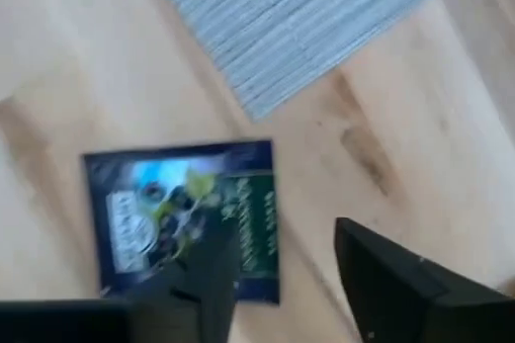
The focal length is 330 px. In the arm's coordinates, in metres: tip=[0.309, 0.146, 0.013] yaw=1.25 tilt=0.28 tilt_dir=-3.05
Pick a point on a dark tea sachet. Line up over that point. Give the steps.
Dark tea sachet: pixel (185, 219)
Going straight down, the gripper lands at: (295, 215)
Error right in the picture ≈ -0.045 m
Error up in the picture ≈ -0.001 m
Picture right, in the arm's axes = (cos(yaw), sin(yaw)) = (cos(1.25), sin(1.25)) = (0.315, 0.949)
Picture up, in the arm's axes = (-sin(yaw), cos(yaw)) = (-0.949, 0.315)
Move = error right × picture right + error up × picture up = -0.045 × (0.315, 0.949) + (-0.001) × (-0.949, 0.315) = (-0.013, -0.043) m
Target = tip + move = (0.309, 0.146) + (-0.013, -0.043) = (0.296, 0.103) m
Distance to move = √((-0.013)² + (-0.043)²) = 0.045 m
Lined up before the move (within 0.02 m)? 0.045 ≥ 0.02, so no
